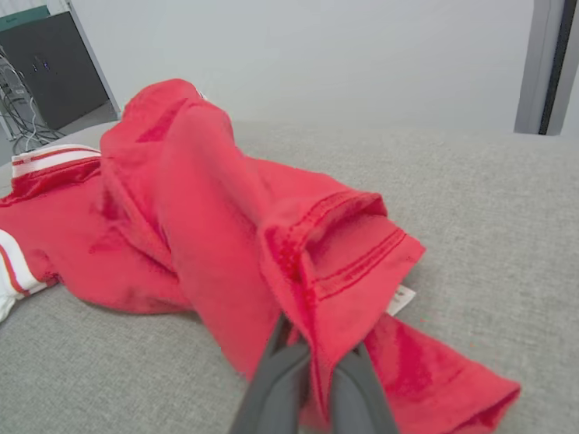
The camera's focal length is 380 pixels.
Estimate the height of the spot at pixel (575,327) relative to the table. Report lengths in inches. 0 inches
